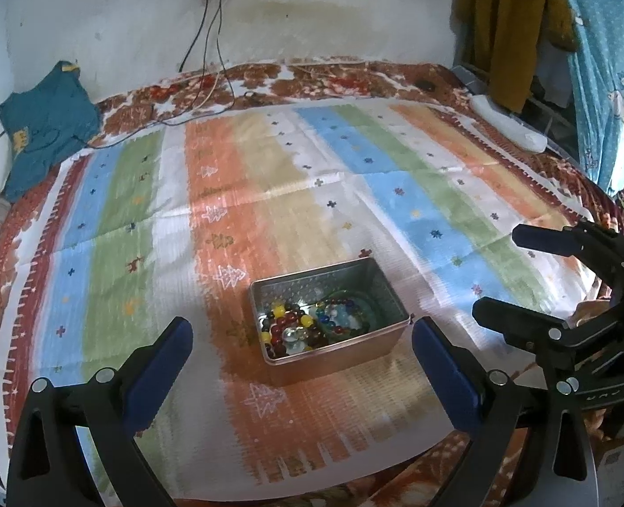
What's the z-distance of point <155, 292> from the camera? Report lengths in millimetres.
About 310 millimetres from the camera.
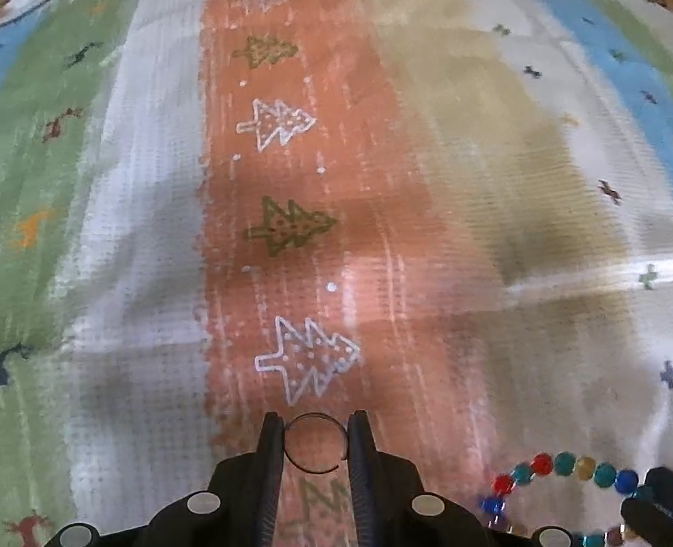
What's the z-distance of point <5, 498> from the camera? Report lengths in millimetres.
About 123 millimetres from the camera.
